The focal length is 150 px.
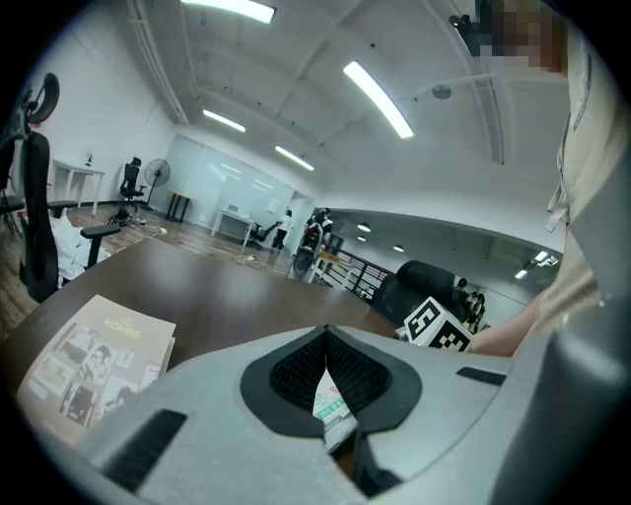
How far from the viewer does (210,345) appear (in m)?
0.217

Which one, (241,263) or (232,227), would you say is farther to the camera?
(232,227)

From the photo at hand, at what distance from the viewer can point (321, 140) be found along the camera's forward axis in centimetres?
367.7

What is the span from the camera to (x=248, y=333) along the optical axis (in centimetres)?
30.0

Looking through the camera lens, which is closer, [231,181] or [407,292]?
[407,292]

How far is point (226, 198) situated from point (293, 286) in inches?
186.27

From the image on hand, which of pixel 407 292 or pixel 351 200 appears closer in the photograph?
pixel 407 292

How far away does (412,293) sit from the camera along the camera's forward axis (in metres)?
0.791

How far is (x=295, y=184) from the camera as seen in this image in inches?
197.38

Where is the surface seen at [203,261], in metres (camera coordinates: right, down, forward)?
(-0.467, 0.034, 0.500)

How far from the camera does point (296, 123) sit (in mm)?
3322

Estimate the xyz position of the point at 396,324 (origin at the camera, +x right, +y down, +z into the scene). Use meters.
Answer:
(0.435, 0.410, 0.762)

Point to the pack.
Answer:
(333, 400)

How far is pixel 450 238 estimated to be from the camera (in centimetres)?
426.6

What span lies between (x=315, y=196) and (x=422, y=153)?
3870 millimetres

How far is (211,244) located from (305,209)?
351.4 centimetres

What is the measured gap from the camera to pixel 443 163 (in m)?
2.106

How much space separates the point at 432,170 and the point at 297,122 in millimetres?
3569
